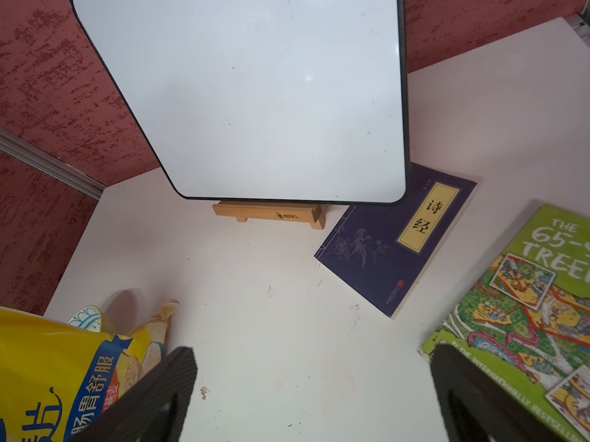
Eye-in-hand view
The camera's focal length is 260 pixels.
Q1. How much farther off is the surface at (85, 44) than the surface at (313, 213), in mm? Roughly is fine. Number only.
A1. 128

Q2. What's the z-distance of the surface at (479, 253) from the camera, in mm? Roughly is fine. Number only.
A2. 276

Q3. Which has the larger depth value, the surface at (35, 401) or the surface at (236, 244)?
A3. surface at (236, 244)

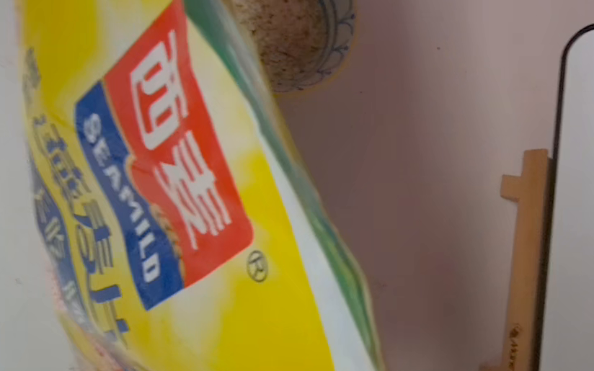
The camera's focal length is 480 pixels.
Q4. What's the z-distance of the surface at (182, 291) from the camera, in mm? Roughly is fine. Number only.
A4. 149

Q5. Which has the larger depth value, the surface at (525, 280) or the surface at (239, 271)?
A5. surface at (525, 280)

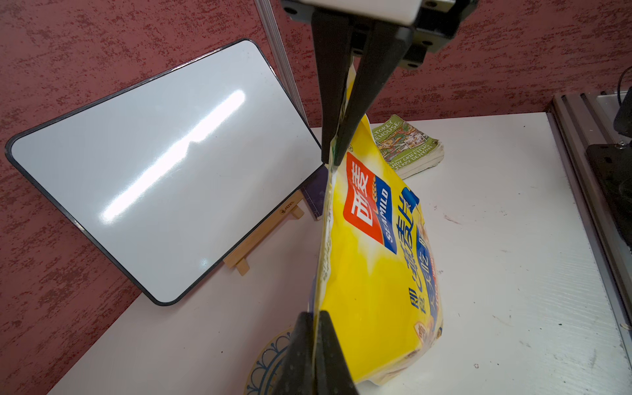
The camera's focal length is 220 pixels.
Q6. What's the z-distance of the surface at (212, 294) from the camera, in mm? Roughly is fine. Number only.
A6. 414

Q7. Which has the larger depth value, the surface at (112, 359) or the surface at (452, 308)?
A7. surface at (112, 359)

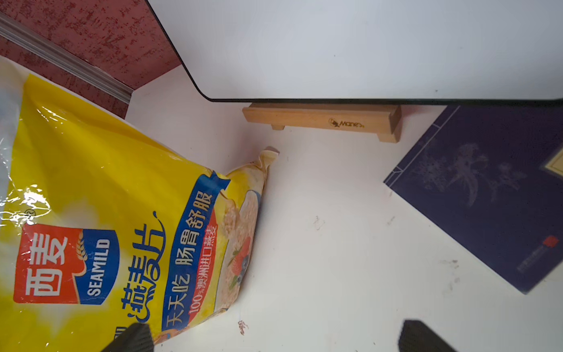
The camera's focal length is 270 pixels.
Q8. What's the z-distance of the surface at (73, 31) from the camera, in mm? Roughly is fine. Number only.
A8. 608

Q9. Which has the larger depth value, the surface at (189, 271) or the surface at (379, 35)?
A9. surface at (189, 271)

